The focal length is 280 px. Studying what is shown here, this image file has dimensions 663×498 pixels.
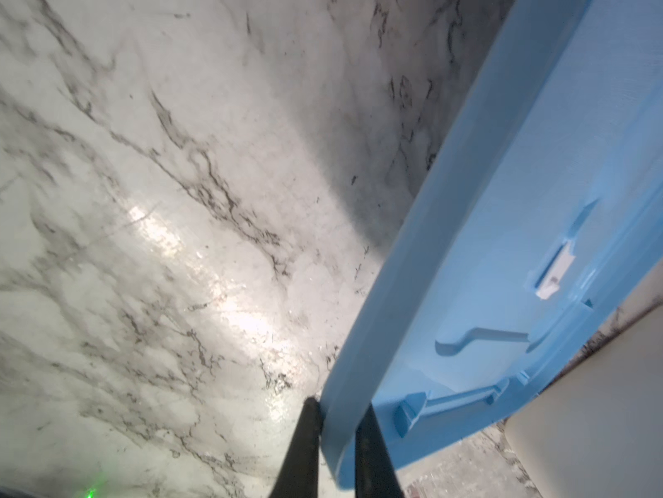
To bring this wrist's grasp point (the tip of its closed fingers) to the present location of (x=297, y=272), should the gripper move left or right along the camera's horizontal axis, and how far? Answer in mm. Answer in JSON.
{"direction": "left", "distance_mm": 19}

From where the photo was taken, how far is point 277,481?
6.0 centimetres

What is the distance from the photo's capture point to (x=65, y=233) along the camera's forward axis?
0.132 metres

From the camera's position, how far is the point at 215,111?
126 millimetres

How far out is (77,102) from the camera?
0.379 ft

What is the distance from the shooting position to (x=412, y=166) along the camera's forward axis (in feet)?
0.491

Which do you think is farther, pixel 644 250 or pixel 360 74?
pixel 644 250

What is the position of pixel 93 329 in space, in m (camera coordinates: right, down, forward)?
(-0.132, 0.042, 0.153)

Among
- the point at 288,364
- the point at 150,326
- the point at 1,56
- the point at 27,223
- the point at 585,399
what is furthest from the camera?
the point at 585,399

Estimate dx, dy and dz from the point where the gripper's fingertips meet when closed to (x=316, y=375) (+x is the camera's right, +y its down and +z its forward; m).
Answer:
(-0.009, 0.032, 0.103)

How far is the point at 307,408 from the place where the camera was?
8.5 cm

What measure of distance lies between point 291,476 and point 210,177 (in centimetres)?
12.0

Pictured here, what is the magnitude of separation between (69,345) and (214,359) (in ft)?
0.253

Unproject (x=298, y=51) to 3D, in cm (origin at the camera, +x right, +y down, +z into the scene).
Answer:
(-1.5, -8.0, 12.3)

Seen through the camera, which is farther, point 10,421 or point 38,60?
point 10,421

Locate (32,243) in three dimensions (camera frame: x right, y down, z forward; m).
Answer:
(-0.142, -0.002, 0.131)

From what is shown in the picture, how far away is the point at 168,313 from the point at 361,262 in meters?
0.115

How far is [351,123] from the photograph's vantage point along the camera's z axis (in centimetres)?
13.7

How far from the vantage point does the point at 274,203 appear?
0.478 ft

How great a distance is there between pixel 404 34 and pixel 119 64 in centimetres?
12.1

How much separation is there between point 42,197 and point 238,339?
11.5 cm

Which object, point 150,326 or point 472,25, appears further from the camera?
point 150,326

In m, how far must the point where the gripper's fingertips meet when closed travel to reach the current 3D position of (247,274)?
0.089

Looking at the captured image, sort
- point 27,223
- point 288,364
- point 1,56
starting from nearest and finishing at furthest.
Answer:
point 1,56
point 27,223
point 288,364

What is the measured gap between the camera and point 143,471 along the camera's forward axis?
0.653ft

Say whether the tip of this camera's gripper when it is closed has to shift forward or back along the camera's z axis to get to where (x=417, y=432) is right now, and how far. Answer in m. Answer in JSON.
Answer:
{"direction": "forward", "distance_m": 0.042}

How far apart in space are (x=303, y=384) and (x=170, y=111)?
0.565 feet
